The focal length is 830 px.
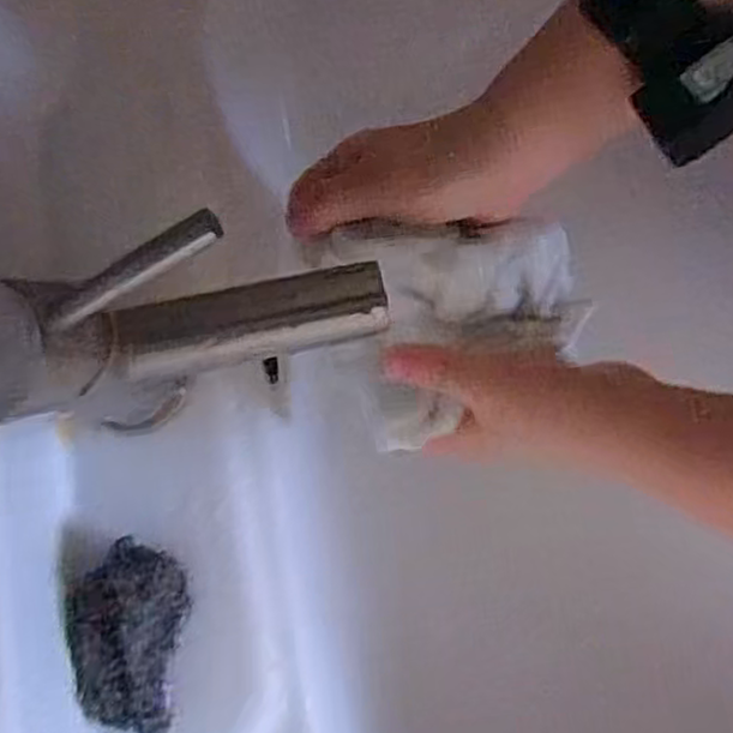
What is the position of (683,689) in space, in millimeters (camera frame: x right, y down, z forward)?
(156, 150, 448)

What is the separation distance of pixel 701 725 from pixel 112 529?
0.973ft

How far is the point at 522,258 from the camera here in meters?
0.396

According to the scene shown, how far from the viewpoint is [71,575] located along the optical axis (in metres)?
0.411

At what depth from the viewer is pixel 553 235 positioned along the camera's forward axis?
1.327 ft

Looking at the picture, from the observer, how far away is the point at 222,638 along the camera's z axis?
43.1cm

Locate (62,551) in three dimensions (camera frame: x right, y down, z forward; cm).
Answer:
(-13.7, 7.6, 41.4)

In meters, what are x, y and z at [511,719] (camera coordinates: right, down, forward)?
(0.071, 0.161, 0.448)

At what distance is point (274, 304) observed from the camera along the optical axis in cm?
32.9

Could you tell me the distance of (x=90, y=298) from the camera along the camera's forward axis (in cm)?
26.2

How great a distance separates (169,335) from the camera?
1.054ft

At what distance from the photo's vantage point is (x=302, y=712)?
439 millimetres

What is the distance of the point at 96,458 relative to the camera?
1.405 feet
